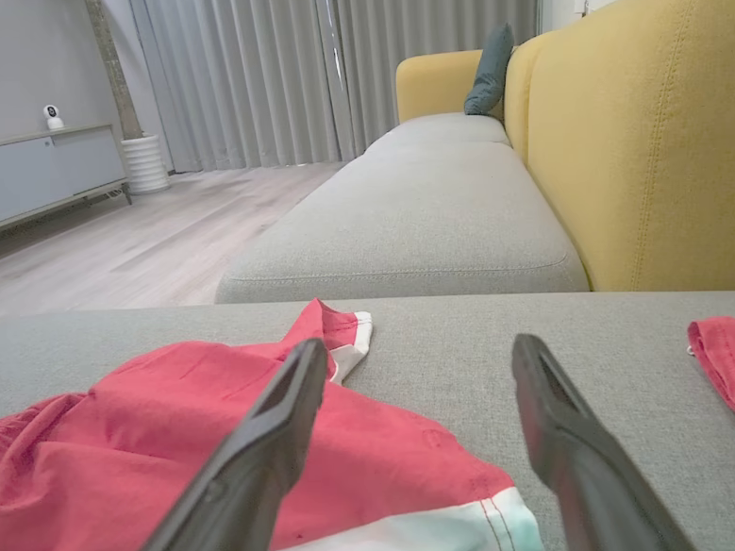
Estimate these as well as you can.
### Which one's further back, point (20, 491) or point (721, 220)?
point (721, 220)

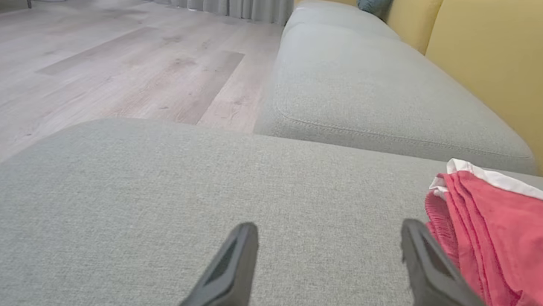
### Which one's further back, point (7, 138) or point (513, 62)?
point (7, 138)

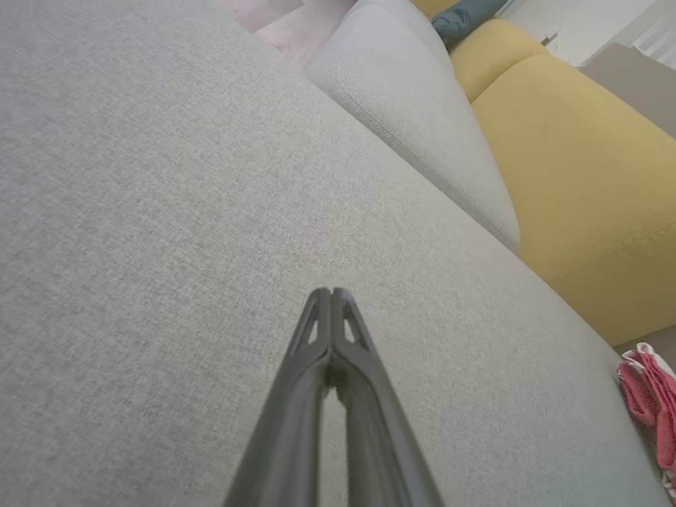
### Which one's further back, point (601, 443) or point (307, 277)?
point (601, 443)

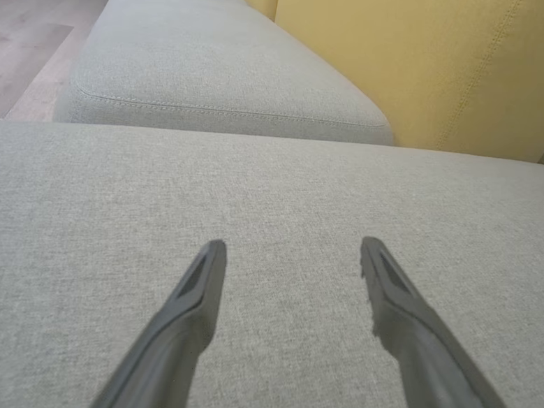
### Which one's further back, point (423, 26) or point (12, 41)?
point (12, 41)

